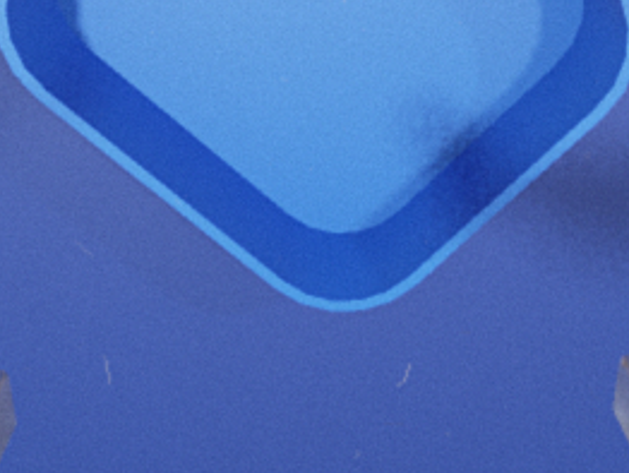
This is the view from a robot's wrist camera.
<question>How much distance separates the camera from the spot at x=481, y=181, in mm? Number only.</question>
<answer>449</answer>
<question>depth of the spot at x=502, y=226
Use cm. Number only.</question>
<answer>51.7</answer>
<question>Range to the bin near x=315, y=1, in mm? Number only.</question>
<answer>453</answer>
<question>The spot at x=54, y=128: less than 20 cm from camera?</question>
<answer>No.</answer>
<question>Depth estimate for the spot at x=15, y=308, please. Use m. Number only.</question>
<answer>0.548</answer>
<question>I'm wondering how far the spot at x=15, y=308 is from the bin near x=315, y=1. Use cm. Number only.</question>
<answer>26.4</answer>
